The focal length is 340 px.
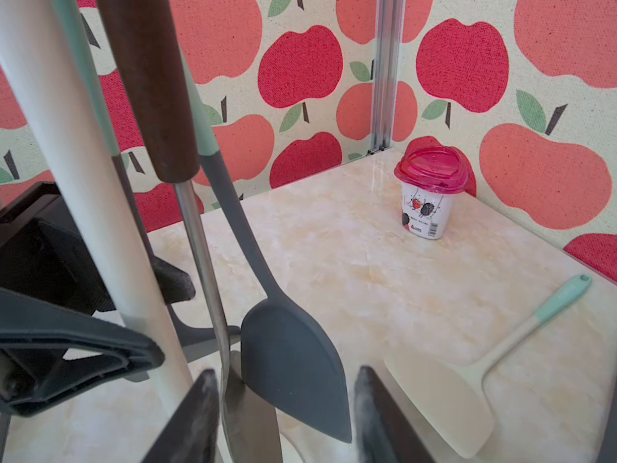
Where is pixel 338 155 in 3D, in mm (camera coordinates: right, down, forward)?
(70, -170, 792)

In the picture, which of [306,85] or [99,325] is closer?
[99,325]

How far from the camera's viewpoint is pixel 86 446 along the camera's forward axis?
34.5 cm

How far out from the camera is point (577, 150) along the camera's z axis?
0.479 metres

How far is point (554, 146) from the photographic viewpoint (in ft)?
1.646

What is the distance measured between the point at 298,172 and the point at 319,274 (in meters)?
0.319

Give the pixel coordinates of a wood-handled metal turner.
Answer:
(136, 34)

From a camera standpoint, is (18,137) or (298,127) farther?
(298,127)

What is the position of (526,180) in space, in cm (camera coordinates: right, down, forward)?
(33.8, -7.7, 55.3)

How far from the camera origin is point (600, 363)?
1.302 feet

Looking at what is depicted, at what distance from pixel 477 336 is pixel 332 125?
477mm

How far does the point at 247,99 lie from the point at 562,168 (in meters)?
0.505

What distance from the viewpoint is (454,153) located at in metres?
0.501

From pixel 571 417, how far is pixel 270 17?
24.51 inches

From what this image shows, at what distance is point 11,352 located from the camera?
12.9 centimetres

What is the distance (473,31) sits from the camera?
21.12 inches

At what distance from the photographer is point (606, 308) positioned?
44.3cm
